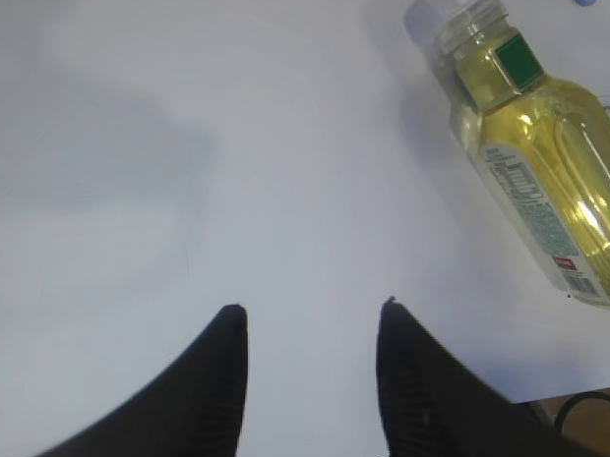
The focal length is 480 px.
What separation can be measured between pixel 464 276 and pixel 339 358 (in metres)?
0.101

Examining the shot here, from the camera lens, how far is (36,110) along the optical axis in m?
0.290

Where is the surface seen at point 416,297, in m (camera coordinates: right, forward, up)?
(0.075, 0.328, -0.046)

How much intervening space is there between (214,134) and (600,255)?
0.240m

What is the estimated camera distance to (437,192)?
0.327 metres

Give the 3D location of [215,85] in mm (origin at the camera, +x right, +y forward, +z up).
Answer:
(-56, 303, 90)

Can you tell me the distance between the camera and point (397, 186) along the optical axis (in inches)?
12.71

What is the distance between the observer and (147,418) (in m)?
0.073

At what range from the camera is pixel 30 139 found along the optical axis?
291 millimetres

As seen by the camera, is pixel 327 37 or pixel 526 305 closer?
pixel 327 37

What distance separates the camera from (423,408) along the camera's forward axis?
83 mm

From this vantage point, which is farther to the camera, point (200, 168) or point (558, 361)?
point (558, 361)

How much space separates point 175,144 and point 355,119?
0.117 m

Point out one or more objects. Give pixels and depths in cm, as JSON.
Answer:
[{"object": "fallen bottle", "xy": [540, 167], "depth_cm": 27.6}]

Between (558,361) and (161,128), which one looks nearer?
(161,128)

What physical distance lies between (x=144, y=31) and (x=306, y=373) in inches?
9.41

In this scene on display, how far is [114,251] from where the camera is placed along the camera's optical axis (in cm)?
30.1

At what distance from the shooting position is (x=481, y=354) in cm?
33.6
